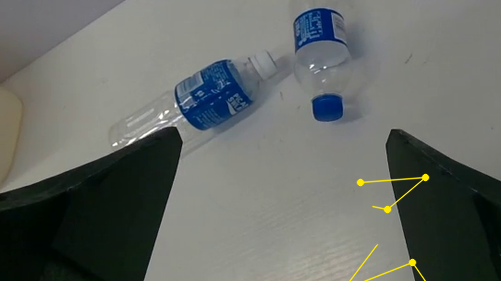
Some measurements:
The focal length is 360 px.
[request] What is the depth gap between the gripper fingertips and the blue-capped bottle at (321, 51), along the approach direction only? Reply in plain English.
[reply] 7.4 in in the pointing direction.
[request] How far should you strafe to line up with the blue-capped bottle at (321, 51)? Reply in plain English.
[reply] For the blue-capped bottle at (321, 51): 1.2 in to the right.
